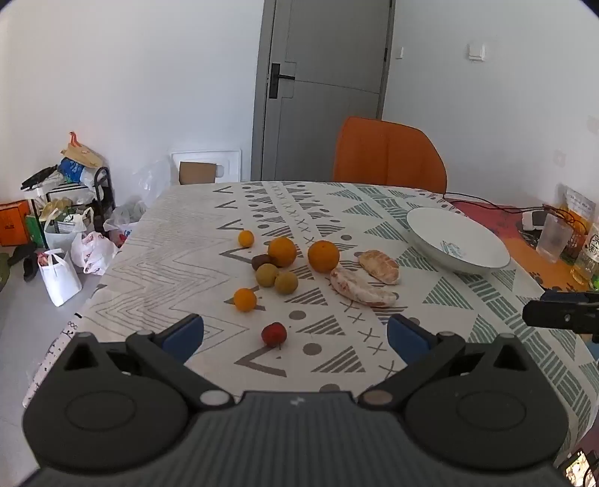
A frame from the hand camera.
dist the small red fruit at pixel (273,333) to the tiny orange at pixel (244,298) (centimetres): 6
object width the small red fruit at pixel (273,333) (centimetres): 2
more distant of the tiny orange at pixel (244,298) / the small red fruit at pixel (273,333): tiny orange
